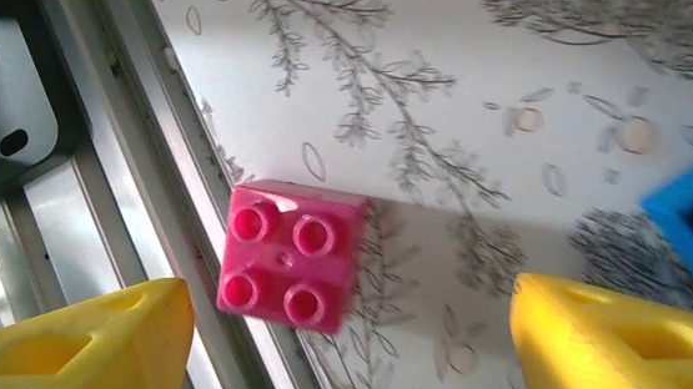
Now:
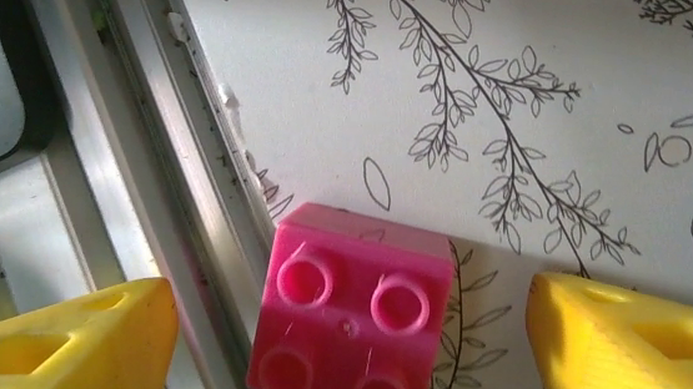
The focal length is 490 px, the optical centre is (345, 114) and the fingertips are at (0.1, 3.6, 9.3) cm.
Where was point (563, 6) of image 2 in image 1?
[438, 19]
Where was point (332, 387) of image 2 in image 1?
[273, 300]
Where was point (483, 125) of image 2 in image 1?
[387, 111]
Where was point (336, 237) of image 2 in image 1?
[273, 193]
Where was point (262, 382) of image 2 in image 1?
[224, 301]
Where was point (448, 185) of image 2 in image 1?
[365, 158]
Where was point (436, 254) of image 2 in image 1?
[347, 202]
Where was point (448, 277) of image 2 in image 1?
[350, 216]
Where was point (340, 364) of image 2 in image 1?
[277, 283]
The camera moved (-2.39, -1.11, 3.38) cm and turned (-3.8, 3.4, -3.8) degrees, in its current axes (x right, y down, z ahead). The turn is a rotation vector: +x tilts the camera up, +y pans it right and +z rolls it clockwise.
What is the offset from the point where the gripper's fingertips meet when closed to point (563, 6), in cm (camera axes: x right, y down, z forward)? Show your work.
Same point in image 1: (438, 19)
Lens distortion: small
Corrected for the turn = (438, 19) rotated by (3.8, -3.4, 3.8) degrees = (417, -9)
Parallax in x = 417 - 563 = -146 px
Pixels from centre = 417 - 345 = 72 px
Depth = (focal length * move right - pixels from centre * move ahead) / parallax = (490 * (-2.39) - 72 * 3.38) / (-146) = (-1171.1 - 243.36) / (-146) = -1414.46 / (-146) = 9.7 cm
Right of the camera = (x - centre x) * depth / focal length = (563 - 345) * 9.7 / 490 = 4.3 cm
Down from the camera = (y - centre y) * depth / focal length = (6 - 114) * 9.7 / 490 = -2.1 cm
Offset = (right, down, depth) - fingertips = (4.3, -2.1, 9.7) - (0.1, 3.6, 9.3) = (4.2, -5.7, 0.4) cm
Between the fingers? no
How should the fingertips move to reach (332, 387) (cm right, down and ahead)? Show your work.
Same point in image 1: (273, 300)
Lens distortion: small
Corrected for the turn = (273, 300) rotated by (3.8, -3.4, 3.8) degrees = (234, 260)
Parallax in y = 260 - 387 = -127 px
Pixels from centre = 260 - 114 = 146 px
Depth = (focal length * move down - pixels from centre * move ahead) / parallax = (490 * (-1.11) - 146 * 3.38) / (-127) = (-543.9 - 493.48) / (-127) = -1037.38 / (-127) = 8.2 cm
Right of the camera = (x - centre x) * depth / focal length = (332 - 345) * 8.2 / 490 = -0.2 cm
Down from the camera = (y - centre y) * depth / focal length = (387 - 114) * 8.2 / 490 = 4.6 cm
Offset = (right, down, depth) - fingertips = (-0.2, 4.6, 8.2) - (0.1, 3.6, 9.3) = (-0.3, 1.0, -1.1) cm
Between the fingers? yes
